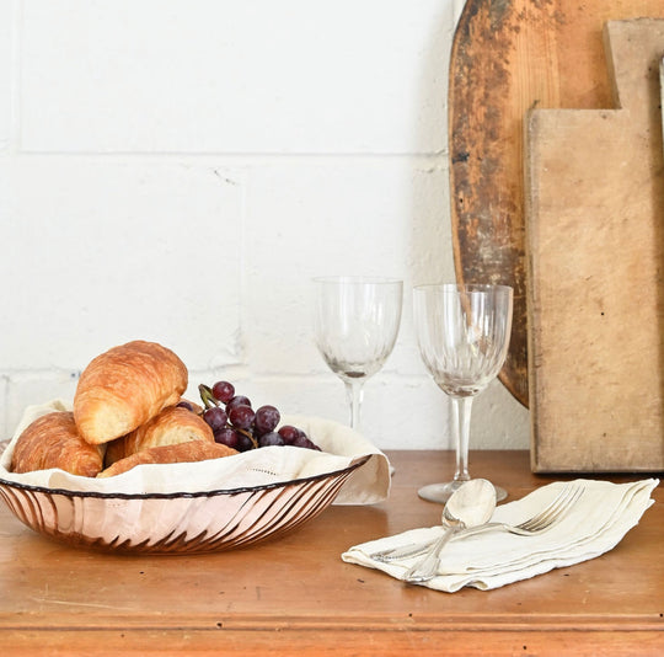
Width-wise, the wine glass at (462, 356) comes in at 6 centimeters.
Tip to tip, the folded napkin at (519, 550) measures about 21 centimeters.
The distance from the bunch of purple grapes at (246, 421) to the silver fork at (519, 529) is 22 centimeters.
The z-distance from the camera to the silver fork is 100 centimeters.
